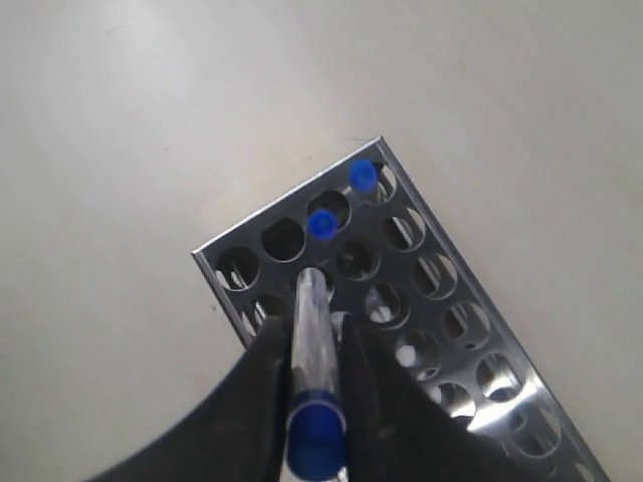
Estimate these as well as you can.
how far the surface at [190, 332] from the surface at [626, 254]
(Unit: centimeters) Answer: 28.1
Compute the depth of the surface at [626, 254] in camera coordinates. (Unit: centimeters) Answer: 31.5
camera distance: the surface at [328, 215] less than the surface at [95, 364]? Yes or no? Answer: yes
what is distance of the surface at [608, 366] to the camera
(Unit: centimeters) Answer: 30.5
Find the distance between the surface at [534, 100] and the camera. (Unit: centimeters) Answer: 33.4
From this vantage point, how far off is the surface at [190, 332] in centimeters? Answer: 31.9
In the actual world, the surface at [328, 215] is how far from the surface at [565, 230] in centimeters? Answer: 17.3
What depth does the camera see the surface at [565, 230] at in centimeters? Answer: 31.9
